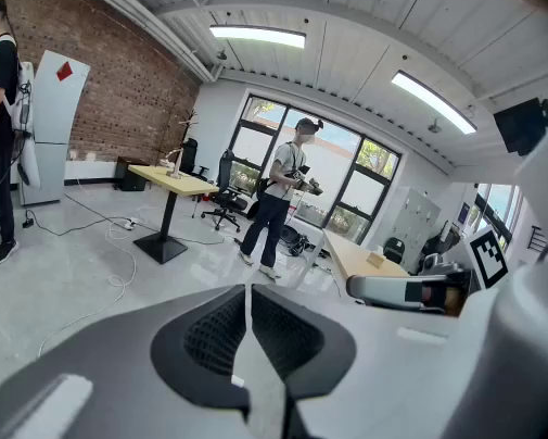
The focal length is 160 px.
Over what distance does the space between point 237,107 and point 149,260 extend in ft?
10.884

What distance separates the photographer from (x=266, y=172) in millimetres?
3476

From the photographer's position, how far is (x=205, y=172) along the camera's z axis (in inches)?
131.10

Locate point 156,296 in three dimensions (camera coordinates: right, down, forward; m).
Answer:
(-0.813, 0.570, 0.938)

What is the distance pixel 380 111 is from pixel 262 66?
2.336 metres

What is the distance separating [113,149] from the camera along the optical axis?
1.720m

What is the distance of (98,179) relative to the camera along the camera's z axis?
1658mm

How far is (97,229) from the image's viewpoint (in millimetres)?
1036

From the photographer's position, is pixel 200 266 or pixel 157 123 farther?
pixel 157 123

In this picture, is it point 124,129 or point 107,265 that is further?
point 124,129

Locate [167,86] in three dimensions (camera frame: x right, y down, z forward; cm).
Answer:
(-190.3, -248.5, 207.2)

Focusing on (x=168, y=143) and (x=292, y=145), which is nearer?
(x=292, y=145)

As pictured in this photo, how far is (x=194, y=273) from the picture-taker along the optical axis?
1.346 metres

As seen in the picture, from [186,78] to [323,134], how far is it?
10.314 feet

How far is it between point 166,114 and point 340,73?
3197 mm

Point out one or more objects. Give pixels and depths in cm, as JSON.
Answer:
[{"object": "lamp table", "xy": [168, 180], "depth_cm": 103.1}]

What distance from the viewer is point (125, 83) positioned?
1.317m

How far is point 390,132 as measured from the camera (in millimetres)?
2631
